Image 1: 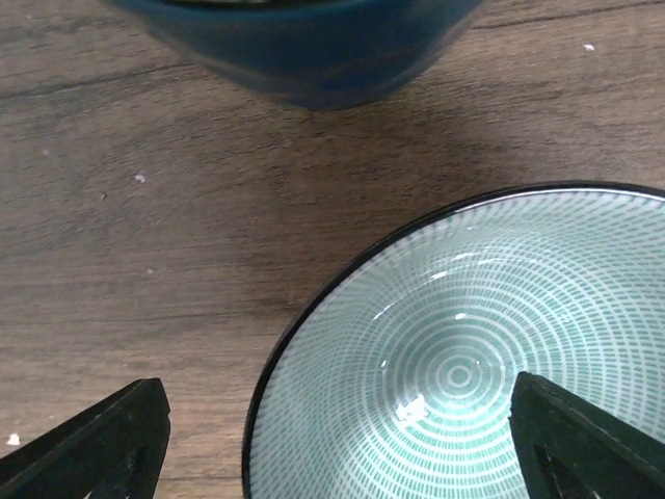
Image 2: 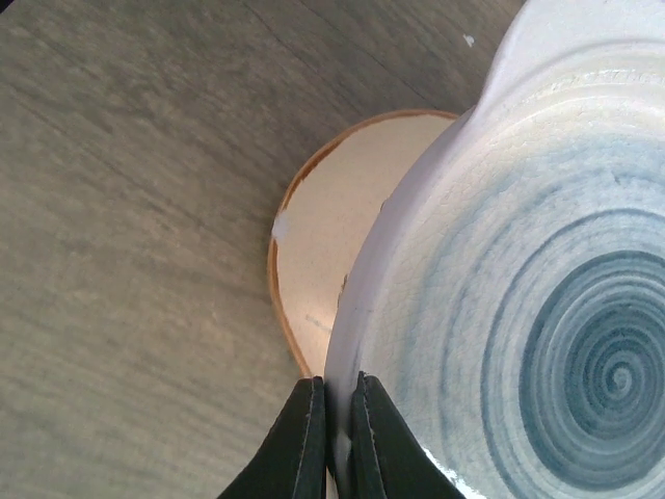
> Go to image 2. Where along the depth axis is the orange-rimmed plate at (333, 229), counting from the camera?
21.4 cm
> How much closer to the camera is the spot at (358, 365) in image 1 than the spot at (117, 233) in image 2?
7.9 cm
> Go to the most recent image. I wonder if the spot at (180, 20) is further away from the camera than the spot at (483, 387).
Yes
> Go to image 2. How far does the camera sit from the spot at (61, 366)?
18.4 cm
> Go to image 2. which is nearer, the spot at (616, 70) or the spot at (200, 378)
The spot at (616, 70)
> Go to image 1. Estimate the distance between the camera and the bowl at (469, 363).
13.0 cm
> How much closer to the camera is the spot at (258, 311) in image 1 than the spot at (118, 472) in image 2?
5.8 cm
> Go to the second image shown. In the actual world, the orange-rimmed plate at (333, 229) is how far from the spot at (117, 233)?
10.6 cm
